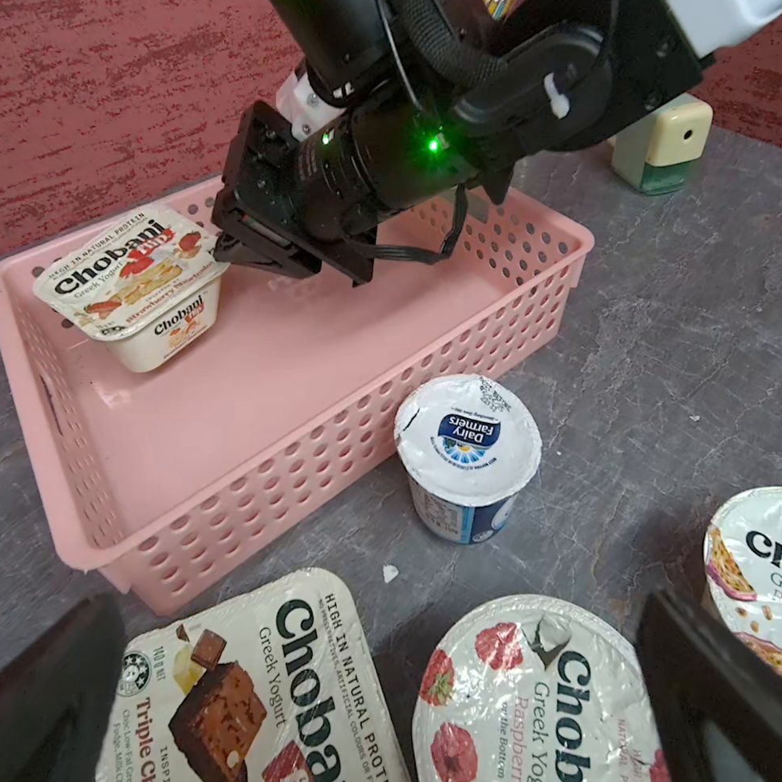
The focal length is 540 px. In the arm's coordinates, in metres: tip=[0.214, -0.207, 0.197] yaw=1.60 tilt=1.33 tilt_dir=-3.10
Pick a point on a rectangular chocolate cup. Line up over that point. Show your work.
Rectangular chocolate cup: at (250, 700)
Spot straight below the gripper: below the image
Gap right in the image: about -0.061 m
Gap up in the image: about 0.029 m
Image right, in the arm's axes = (cos(yaw), sin(yaw)) = (cos(1.60), sin(1.60)) = (-0.029, 1.000)
Image up, in the arm's axes = (-sin(yaw), cos(yaw)) = (-1.000, -0.029)
Move = gap right * image right + gap up * image up = -0.061 * (-0.029, 1.000) + 0.029 * (-1.000, -0.029) = (-0.027, -0.062) m
New position = tip + move = (0.214, -0.207) + (-0.027, -0.062) = (0.187, -0.269) m
Length of the move = sqrt((-0.027)^2 + (-0.062)^2) = 0.068 m
Lined up before moving (within 0.02 m)? 0.068 >= 0.02, so no
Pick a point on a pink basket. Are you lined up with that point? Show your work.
Pink basket: at (284, 468)
Spot straight below the gripper: below the image
Gap right in the image: about -0.058 m
Gap up in the image: about 0.125 m
Image right, in the arm's axes = (cos(yaw), sin(yaw)) = (cos(1.60), sin(1.60)) = (-0.029, 1.000)
Image up, in the arm's axes = (-sin(yaw), cos(yaw)) = (-1.000, -0.029)
Move = gap right * image right + gap up * image up = -0.058 * (-0.029, 1.000) + 0.125 * (-1.000, -0.029) = (-0.123, -0.062) m
New position = tip + move = (0.214, -0.207) + (-0.123, -0.062) = (0.091, -0.269) m
Length of the move = sqrt((-0.123)^2 + (-0.062)^2) = 0.138 m
Lined up (within 0.02 m)? 0.138 >= 0.02, so no
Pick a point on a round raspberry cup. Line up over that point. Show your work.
Round raspberry cup: at (524, 700)
Spot straight below the gripper: below the image
Gap right in the image: about 0.048 m
Gap up in the image: about 0.026 m
Image right, in the arm's axes = (cos(yaw), sin(yaw)) = (cos(1.60), sin(1.60)) = (-0.029, 1.000)
Image up, in the arm's axes = (-sin(yaw), cos(yaw)) = (-1.000, -0.029)
Move = gap right * image right + gap up * image up = 0.048 * (-0.029, 1.000) + 0.026 * (-1.000, -0.029) = (-0.027, 0.047) m
New position = tip + move = (0.214, -0.207) + (-0.027, 0.047) = (0.187, -0.160) m
Length of the move = sqrt((-0.027)^2 + 0.047^2) = 0.054 m
Lined up before moving (within 0.02 m)? 0.054 >= 0.02, so no
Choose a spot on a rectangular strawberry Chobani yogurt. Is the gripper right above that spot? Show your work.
Rectangular strawberry Chobani yogurt: at (136, 286)
Spot straight below the gripper: below the image
Gap right in the image: about -0.176 m
Gap up in the image: about 0.252 m
Image right, in the arm's axes = (cos(yaw), sin(yaw)) = (cos(1.60), sin(1.60)) = (-0.029, 1.000)
Image up, in the arm's axes = (-sin(yaw), cos(yaw)) = (-1.000, -0.029)
Move = gap right * image right + gap up * image up = -0.176 * (-0.029, 1.000) + 0.252 * (-1.000, -0.029) = (-0.247, -0.183) m
New position = tip + move = (0.214, -0.207) + (-0.247, -0.183) = (-0.033, -0.390) m
Length of the move = sqrt((-0.247)^2 + (-0.183)^2) = 0.307 m
Lined up (within 0.02 m)? 0.307 >= 0.02, so no
